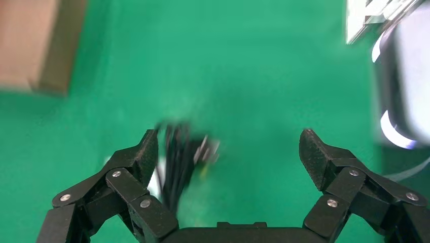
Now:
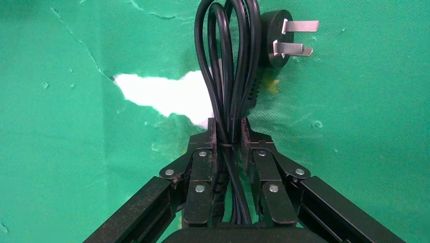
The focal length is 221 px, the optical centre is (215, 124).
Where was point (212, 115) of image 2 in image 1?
hidden
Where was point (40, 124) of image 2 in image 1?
[45, 192]
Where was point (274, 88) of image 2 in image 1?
[211, 175]
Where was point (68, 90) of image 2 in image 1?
[73, 168]
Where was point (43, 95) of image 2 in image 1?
[53, 171]
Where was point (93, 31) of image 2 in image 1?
[98, 131]
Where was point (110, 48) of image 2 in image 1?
[108, 143]
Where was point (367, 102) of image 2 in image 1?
[264, 186]
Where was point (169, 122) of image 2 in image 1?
hidden
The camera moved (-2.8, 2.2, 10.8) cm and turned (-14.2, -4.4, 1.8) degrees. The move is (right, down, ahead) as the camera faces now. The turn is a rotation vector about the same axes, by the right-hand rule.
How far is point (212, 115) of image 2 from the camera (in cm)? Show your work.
Match in image 1: hidden, so can't triangulate
Depth ~ 18.2 cm
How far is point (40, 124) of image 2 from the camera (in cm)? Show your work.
Match in image 1: (45, 192)
Lens distortion: small
With the camera's turn undone = (45, 192) rotated by (14.2, 4.4, -1.8) degrees = (78, 138)
Disparity in x = 78 - 40 = 38 px
Pixels from centre = 78 - 215 = -137 px
Depth = (focal length * move right - pixels from centre * move ahead) / disparity = (221 * (-2.8) - (-137) * 10.8) / 38 = (-618.8 - (-1479.6)) / 38 = 860.8 / 38 = 22.7 cm
